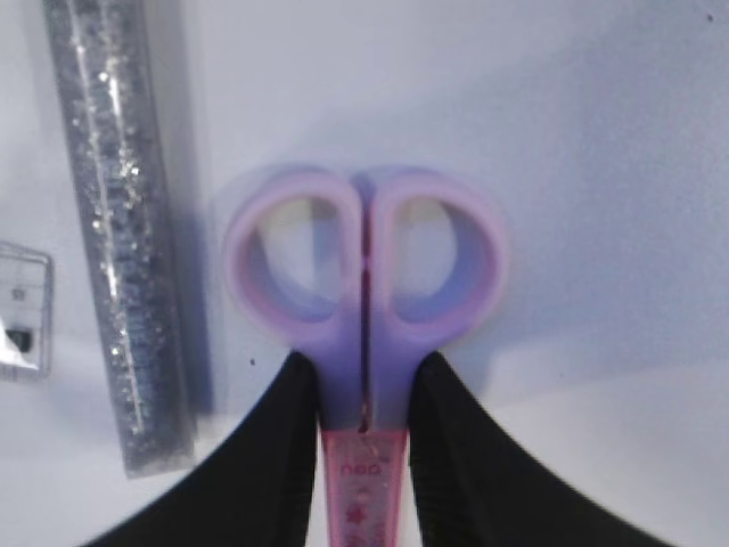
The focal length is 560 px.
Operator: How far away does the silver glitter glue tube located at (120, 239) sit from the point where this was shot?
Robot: ~0.096 m
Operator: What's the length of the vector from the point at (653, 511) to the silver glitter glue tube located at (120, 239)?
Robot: ~0.136 m
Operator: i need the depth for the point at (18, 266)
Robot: ~0.109 m
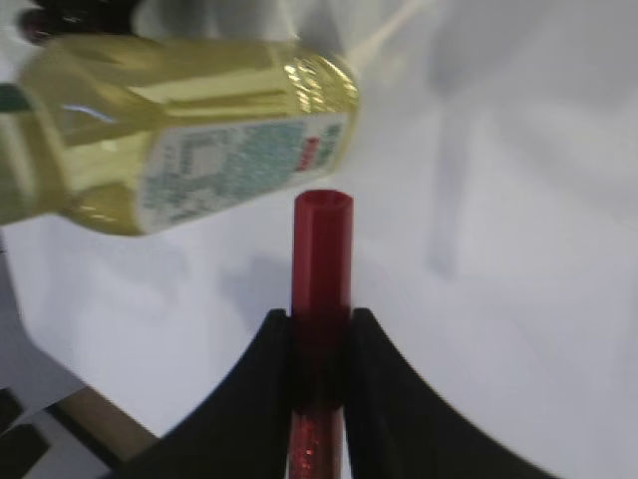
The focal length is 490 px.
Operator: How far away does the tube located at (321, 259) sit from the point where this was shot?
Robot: ~0.099 m
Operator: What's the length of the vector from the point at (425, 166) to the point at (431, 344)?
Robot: ~0.096 m
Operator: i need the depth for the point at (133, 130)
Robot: ~0.152 m
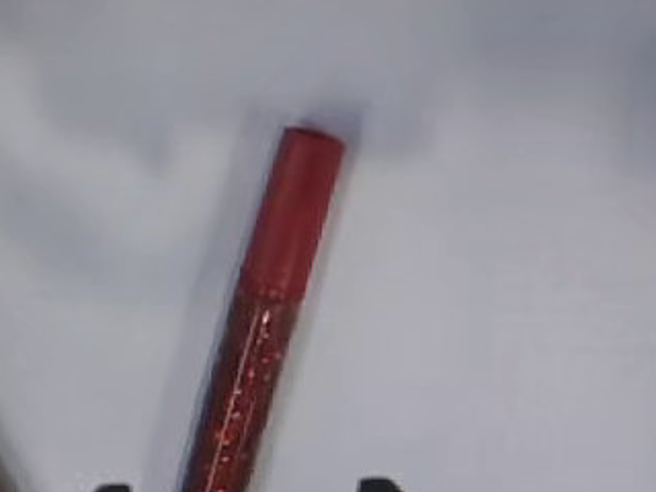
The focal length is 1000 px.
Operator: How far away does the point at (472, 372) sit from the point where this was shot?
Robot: ~0.210 m
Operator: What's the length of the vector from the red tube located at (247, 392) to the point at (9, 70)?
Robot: ~0.082 m
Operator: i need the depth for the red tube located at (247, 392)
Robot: ~0.202 m
